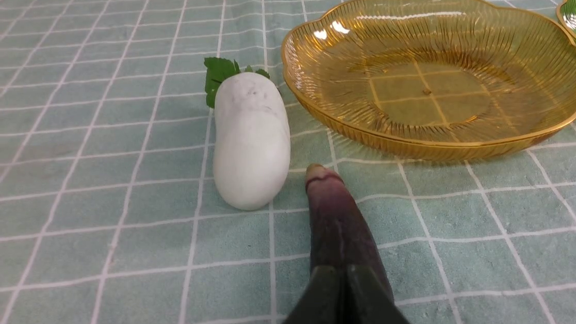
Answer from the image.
**Question:** Is the white radish too wide to fit in a gripper that opens to 3 cm? True or false?
**Answer:** True.

**Question:** Toward which side of the frame must the white radish be moved to get to the eggplant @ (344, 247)? Say left or right.
**Answer:** Right.

**Question:** On screen, is the eggplant positioned down or up compared with the white radish?
**Answer:** Down.

